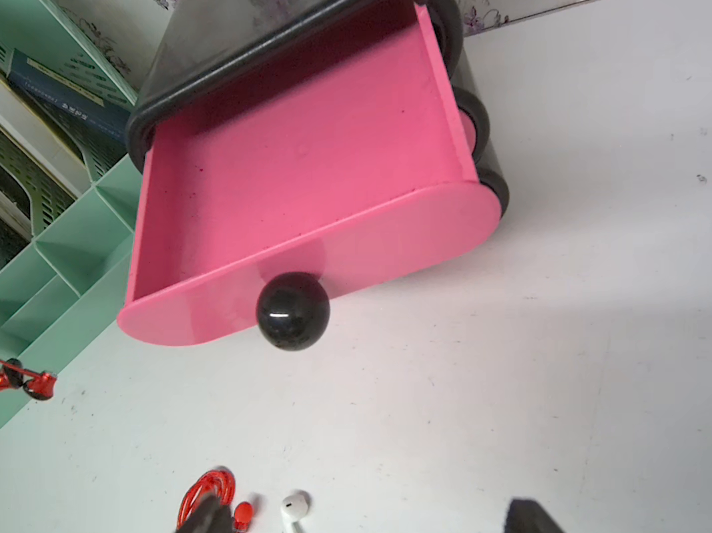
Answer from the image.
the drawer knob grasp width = 30 millimetres
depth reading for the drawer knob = 181 millimetres
